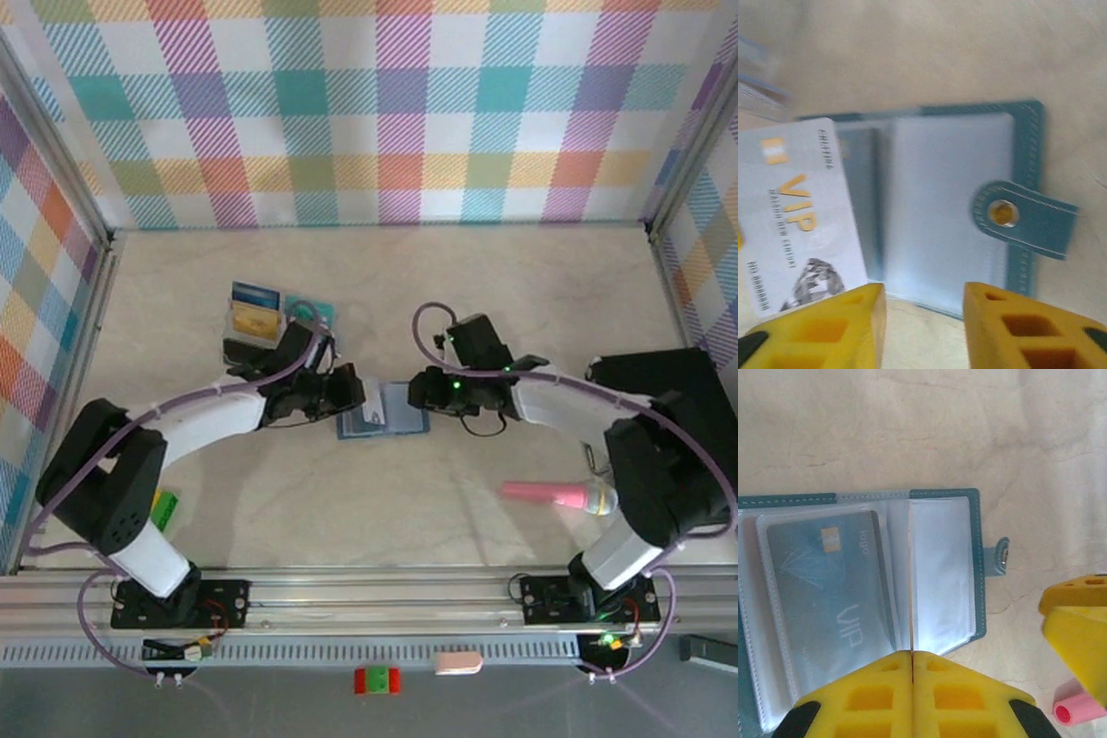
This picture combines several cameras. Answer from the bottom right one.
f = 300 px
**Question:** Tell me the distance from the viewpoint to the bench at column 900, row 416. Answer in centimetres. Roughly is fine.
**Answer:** 17 centimetres

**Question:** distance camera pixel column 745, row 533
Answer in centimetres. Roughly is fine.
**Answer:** 12 centimetres

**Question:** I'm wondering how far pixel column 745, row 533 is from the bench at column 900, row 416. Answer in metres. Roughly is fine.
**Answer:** 0.10 metres

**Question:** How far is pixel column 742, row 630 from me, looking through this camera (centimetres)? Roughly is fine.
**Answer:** 12 centimetres

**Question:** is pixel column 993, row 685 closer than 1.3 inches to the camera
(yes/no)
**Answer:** no

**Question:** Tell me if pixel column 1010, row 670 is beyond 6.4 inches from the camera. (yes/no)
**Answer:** yes

